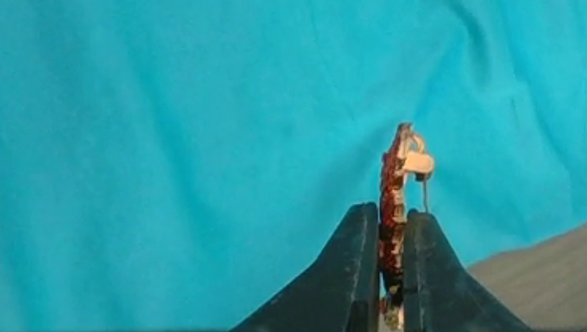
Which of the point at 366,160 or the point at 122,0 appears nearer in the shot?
the point at 122,0

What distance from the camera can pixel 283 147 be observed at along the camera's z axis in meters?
0.339

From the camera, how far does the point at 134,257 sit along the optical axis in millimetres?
296

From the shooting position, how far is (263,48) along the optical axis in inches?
12.93

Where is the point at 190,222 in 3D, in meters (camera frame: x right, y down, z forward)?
(-0.043, 0.024, 0.311)

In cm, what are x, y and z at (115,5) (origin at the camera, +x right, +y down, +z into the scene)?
(-6.9, -6.4, 28.5)

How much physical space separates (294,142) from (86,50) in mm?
108

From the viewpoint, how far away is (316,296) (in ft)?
0.306

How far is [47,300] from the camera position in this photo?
0.277m

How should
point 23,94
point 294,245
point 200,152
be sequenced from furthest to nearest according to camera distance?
point 294,245 > point 200,152 > point 23,94

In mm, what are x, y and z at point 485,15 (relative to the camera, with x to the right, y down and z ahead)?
(117, -92, 406)

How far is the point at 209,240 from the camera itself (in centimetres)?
31.7

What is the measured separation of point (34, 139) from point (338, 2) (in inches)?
6.39

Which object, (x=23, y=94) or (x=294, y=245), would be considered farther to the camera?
(x=294, y=245)

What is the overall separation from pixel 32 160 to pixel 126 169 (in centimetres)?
3.6

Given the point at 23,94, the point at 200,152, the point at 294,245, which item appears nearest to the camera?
the point at 23,94

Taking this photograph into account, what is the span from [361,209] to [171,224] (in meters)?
0.179

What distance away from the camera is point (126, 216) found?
29.4 cm

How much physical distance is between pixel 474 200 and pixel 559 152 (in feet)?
0.335

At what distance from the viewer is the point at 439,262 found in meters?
0.105

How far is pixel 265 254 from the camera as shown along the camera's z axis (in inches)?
13.16

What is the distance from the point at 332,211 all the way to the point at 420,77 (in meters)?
0.096

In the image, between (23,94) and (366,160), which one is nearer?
(23,94)
